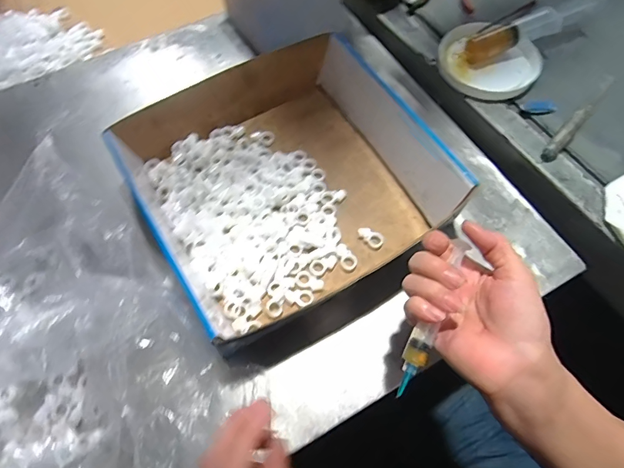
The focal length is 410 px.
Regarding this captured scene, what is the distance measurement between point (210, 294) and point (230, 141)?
20.1cm

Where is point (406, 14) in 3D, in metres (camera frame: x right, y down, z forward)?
(0.143, -0.333, 0.624)

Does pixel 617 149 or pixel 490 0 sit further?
pixel 490 0

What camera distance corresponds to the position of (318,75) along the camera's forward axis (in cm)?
56.7

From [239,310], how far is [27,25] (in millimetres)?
623

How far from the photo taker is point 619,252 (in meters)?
0.44

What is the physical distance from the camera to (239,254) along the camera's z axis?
438 millimetres

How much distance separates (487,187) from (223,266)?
0.34 metres

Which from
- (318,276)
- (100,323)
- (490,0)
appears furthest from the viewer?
(490,0)

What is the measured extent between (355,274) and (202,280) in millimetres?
162

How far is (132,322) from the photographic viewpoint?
0.35m

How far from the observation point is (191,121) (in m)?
0.51

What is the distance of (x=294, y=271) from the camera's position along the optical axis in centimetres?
44.5

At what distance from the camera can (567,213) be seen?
47.1cm

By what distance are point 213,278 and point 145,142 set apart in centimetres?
18.9

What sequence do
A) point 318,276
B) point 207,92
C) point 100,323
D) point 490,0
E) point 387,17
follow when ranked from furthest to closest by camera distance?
point 490,0, point 387,17, point 207,92, point 318,276, point 100,323

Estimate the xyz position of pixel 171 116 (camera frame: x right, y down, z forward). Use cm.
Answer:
(-16.6, -13.9, 48.6)

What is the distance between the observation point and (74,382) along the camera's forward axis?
0.40 m

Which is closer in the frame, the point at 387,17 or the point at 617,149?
the point at 617,149

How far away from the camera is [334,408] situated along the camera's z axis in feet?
1.30

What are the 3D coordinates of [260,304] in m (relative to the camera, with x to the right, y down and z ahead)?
(-0.053, 0.073, 0.421)

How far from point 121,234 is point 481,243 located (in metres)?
0.33
